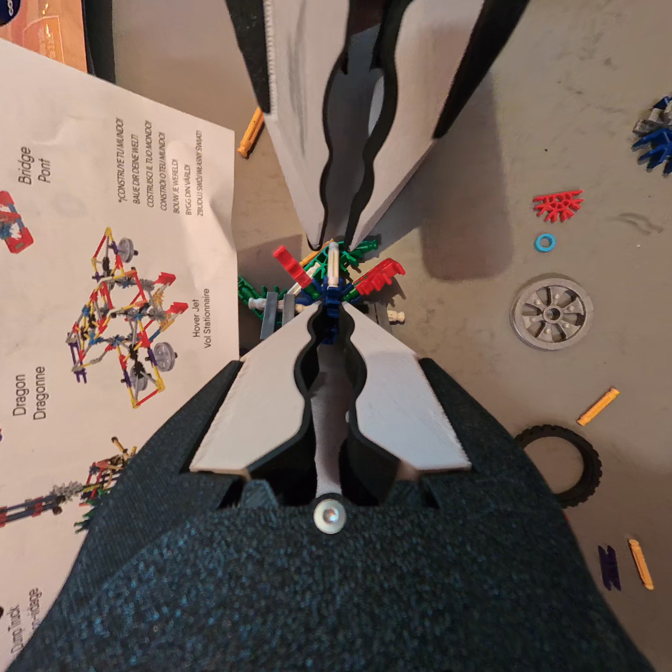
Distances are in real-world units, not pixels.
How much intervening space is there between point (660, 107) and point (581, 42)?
0.053m

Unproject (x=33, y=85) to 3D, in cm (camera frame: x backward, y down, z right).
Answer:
(-7.4, -6.6, -8.0)

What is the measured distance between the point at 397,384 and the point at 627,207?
0.171 metres

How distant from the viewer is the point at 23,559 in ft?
0.240

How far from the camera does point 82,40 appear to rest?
17.7 centimetres

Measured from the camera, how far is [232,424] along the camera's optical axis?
2.90 inches

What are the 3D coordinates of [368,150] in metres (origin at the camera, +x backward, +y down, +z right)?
(-0.121, -0.080, 0.014)

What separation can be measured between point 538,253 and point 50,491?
22.5cm

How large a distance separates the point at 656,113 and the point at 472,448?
19.6 centimetres

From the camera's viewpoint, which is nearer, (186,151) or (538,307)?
(186,151)

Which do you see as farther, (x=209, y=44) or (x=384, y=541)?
(x=209, y=44)

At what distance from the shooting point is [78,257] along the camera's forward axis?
0.079 m

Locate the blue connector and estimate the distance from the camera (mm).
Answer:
[334, 295], 148 mm

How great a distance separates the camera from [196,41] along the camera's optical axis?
18.6 cm

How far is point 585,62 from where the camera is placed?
14.9 cm

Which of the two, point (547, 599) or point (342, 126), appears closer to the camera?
point (547, 599)

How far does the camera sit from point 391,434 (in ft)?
0.233

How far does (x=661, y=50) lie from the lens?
143 millimetres
